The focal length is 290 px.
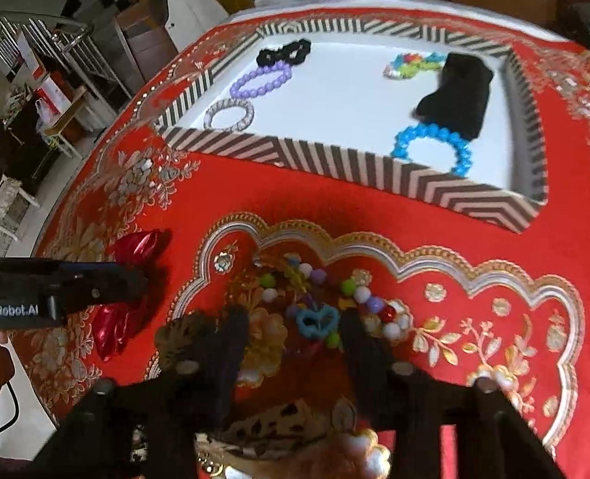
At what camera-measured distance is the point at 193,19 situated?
69.1 cm

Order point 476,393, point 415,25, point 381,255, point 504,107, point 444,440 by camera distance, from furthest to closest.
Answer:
point 415,25
point 504,107
point 381,255
point 444,440
point 476,393

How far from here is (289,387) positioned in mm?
142

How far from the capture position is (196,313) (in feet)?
0.566

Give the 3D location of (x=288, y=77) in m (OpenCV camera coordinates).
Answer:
(-0.007, -0.177, 0.275)

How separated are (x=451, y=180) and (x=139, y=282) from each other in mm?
194

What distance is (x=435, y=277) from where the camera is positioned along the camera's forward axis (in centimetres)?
15.0

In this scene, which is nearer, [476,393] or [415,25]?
[476,393]

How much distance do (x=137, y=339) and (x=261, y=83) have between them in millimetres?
289

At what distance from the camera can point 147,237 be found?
0.660 ft

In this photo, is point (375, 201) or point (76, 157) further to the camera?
point (76, 157)

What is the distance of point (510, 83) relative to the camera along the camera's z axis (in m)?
0.193

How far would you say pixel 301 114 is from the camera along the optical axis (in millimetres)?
241

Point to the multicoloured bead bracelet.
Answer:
[349,287]

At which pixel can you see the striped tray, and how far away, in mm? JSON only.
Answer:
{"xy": [350, 165], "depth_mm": 175}

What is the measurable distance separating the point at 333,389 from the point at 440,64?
315 millimetres

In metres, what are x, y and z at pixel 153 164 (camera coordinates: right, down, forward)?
(-0.152, -0.081, 0.272)

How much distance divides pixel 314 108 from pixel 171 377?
9.49 inches

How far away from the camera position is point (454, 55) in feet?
0.638
